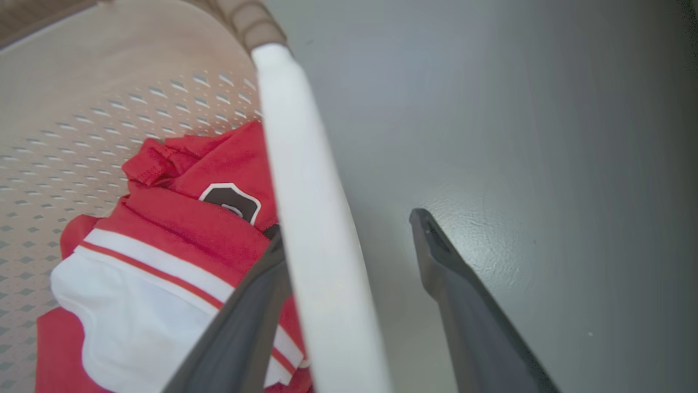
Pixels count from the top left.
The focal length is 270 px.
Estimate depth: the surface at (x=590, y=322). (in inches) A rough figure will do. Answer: It's 7 in away.
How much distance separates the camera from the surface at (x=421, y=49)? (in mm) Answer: About 233 mm.
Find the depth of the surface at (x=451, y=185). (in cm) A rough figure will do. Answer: 22 cm or so.
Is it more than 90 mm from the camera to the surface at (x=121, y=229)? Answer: yes
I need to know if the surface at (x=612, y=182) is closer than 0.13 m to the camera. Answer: no
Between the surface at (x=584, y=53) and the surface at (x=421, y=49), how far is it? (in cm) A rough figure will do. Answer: Roughly 14 cm.
